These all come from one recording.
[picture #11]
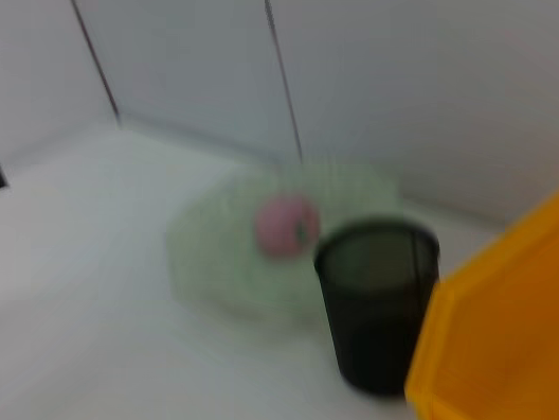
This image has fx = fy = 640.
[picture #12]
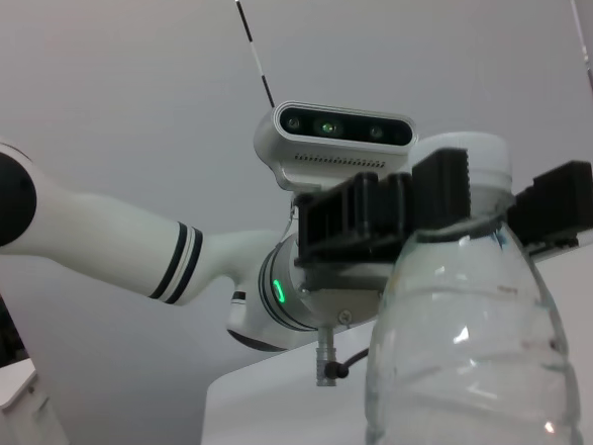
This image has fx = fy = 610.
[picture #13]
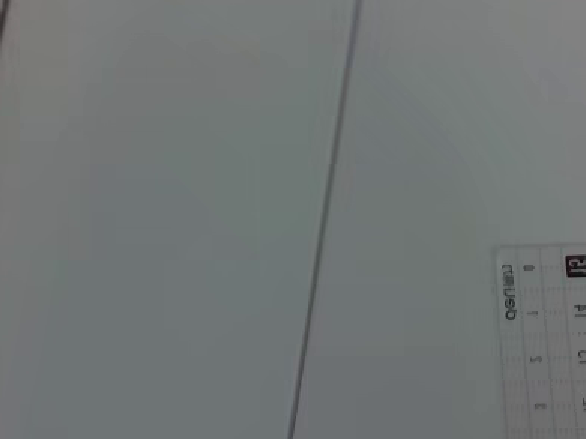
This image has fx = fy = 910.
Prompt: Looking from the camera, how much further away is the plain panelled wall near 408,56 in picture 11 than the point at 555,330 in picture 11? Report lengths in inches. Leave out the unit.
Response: 5.0

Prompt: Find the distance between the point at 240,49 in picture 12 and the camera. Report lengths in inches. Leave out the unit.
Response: 30.8

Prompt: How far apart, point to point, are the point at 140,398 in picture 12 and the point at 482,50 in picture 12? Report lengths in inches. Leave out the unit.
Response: 25.7

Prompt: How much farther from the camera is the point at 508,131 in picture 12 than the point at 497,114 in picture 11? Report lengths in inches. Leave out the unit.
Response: 10.7

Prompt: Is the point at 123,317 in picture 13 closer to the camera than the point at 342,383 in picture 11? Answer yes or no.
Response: no

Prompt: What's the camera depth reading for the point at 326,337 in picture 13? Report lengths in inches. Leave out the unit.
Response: 19.2

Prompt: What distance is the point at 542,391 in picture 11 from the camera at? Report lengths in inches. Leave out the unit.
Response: 16.8

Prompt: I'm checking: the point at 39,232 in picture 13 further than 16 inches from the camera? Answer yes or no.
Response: yes

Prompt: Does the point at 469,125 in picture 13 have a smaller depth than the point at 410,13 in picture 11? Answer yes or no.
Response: yes

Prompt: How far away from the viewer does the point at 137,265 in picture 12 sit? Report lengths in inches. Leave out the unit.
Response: 18.3

